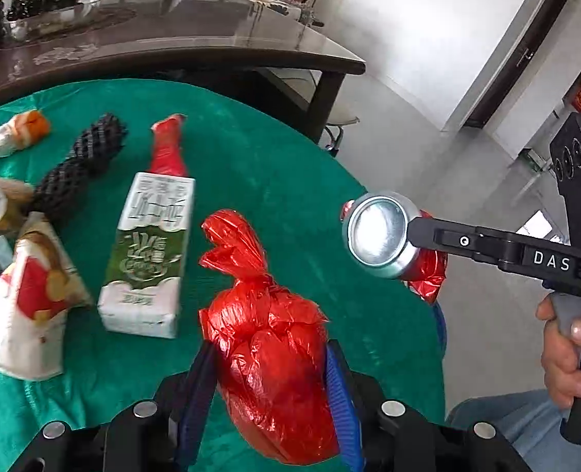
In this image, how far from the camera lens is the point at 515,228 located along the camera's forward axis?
1680 millimetres

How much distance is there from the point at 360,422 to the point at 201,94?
0.44 metres

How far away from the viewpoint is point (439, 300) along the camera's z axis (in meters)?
0.99

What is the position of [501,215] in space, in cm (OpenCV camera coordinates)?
(133.1, -17.1, 167.7)

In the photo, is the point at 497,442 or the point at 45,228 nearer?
the point at 497,442

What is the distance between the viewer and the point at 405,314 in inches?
10.66

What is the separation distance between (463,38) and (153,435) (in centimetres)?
253.0

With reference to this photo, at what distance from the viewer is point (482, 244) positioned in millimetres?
144

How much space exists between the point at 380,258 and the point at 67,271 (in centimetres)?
20.8

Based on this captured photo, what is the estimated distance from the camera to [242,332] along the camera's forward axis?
10.9 centimetres

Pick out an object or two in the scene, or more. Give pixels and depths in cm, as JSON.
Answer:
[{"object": "knotted red plastic bag", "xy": [272, 343], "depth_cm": 10.5}, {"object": "red wrapped tube", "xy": [168, 150], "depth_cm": 27.2}, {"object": "green patterned tablecloth", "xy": [296, 177], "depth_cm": 34.3}, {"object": "red-and-white paper bag", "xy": [30, 301], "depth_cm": 12.6}, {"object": "green-and-white carton", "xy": [144, 260], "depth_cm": 17.9}]

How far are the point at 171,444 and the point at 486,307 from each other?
4.363 feet

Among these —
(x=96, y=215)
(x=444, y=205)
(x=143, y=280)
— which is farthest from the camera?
(x=444, y=205)

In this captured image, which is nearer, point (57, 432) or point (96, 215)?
point (57, 432)

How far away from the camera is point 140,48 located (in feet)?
1.35

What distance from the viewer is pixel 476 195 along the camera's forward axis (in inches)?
65.08

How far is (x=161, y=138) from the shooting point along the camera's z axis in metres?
0.28

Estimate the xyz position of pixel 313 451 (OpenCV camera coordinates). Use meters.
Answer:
(0.010, 0.078, 0.096)
